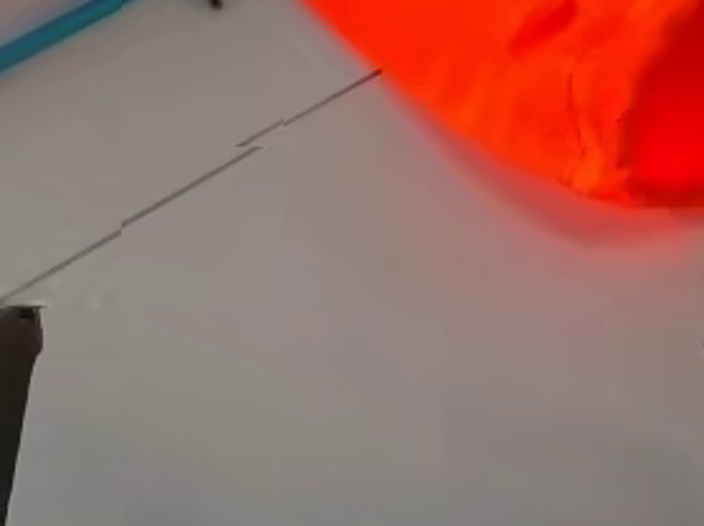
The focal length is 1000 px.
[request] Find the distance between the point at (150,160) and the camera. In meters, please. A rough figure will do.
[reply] 0.25 meters
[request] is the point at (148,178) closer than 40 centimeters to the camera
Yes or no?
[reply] yes
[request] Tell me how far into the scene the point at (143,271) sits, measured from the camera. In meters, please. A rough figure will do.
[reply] 0.22 meters
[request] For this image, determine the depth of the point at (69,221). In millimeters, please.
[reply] 240 millimeters
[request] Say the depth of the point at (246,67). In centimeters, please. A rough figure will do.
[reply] 29 centimeters
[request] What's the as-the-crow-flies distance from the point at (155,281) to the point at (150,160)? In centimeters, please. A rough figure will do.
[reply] 5 centimeters
